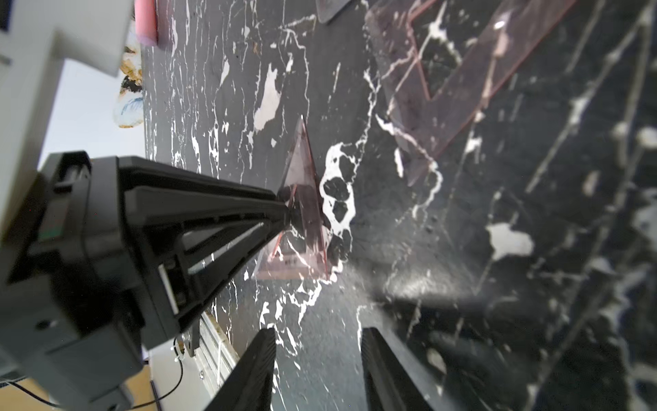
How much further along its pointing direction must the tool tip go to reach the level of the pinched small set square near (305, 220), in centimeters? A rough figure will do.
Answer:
6 cm.
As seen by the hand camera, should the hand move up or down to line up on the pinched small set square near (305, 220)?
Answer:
Up.
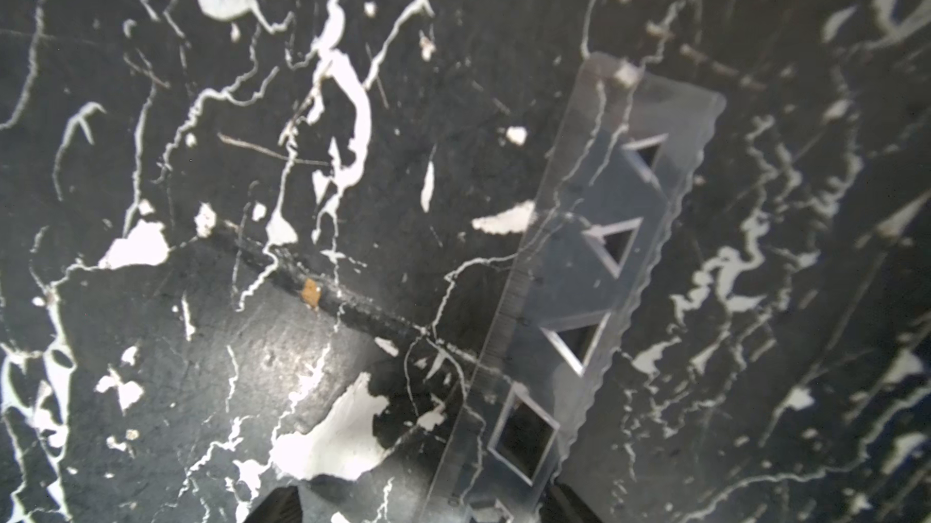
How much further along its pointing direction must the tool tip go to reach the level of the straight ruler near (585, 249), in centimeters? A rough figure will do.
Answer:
2 cm.
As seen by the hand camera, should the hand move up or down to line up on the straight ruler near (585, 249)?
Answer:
Up.
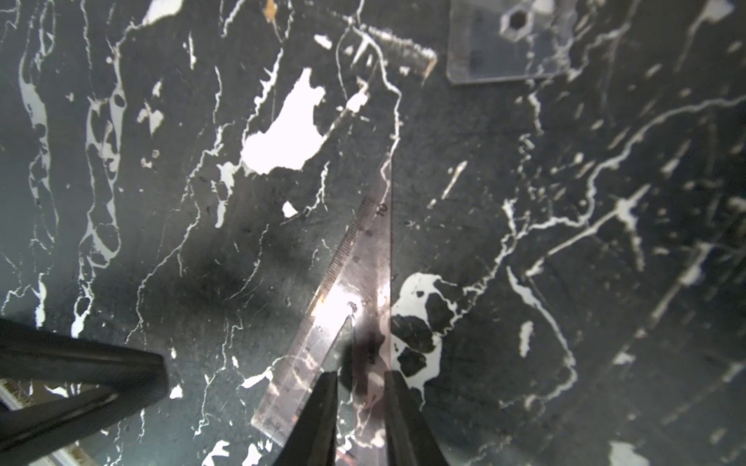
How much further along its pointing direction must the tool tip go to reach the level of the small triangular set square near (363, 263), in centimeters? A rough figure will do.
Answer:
2 cm.
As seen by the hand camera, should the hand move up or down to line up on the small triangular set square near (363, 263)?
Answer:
Up.
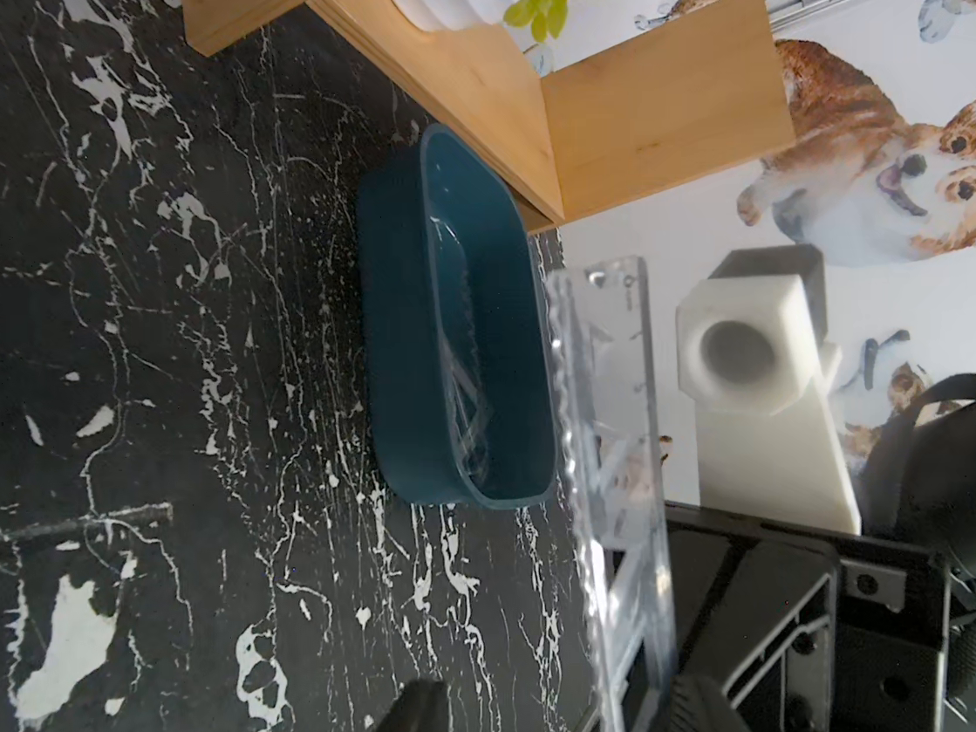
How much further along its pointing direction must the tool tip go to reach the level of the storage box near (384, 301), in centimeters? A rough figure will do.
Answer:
28 cm.
